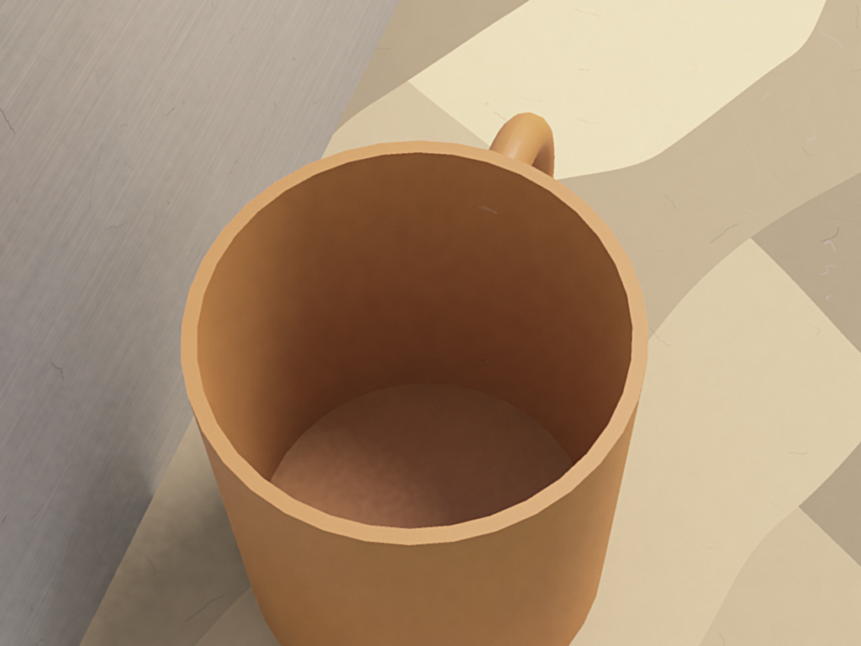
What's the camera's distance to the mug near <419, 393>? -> 38.7 cm
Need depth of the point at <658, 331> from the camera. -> 40.0 cm
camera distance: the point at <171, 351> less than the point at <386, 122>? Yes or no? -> yes
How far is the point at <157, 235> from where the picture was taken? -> 33.1 cm
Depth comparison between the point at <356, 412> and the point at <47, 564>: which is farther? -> the point at <356, 412>
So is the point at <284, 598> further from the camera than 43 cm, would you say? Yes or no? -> no
